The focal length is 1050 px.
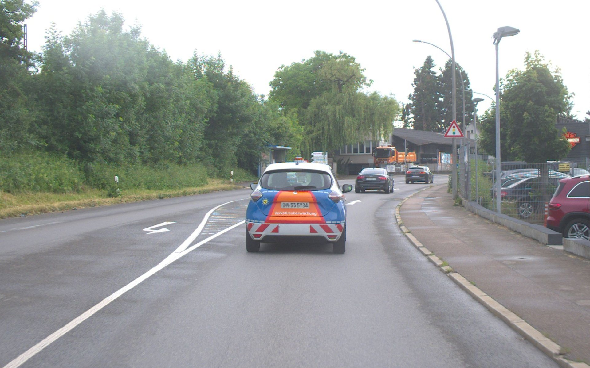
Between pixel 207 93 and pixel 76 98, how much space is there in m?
27.1

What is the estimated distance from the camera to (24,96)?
1533 inches

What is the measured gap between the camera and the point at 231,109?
74.3m

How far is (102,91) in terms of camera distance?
43.2m

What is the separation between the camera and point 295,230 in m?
16.9

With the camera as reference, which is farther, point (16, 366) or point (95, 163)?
point (95, 163)

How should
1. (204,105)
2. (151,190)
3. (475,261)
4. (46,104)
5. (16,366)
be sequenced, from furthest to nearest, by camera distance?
1. (204,105)
2. (151,190)
3. (46,104)
4. (475,261)
5. (16,366)

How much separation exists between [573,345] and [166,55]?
174 feet

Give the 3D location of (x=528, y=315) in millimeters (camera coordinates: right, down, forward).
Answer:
(2298, 1315, 10300)

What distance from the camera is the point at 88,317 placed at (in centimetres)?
1003

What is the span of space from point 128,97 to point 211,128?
74.8 feet

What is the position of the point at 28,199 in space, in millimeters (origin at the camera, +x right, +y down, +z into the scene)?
(-8426, 614, 33477)

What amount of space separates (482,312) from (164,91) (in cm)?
4517

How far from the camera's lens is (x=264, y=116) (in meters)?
74.5

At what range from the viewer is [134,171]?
49.1m

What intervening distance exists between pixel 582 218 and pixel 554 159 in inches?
450

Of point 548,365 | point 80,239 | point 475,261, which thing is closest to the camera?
point 548,365

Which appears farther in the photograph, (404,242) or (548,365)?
(404,242)

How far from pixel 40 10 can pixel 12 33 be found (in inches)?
91.7

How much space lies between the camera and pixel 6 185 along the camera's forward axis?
33.1 m

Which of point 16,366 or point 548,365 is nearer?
point 16,366

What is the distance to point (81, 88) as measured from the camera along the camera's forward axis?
44.3 m

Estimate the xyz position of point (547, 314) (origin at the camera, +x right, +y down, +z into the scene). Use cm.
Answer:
(249, 130, 1032)
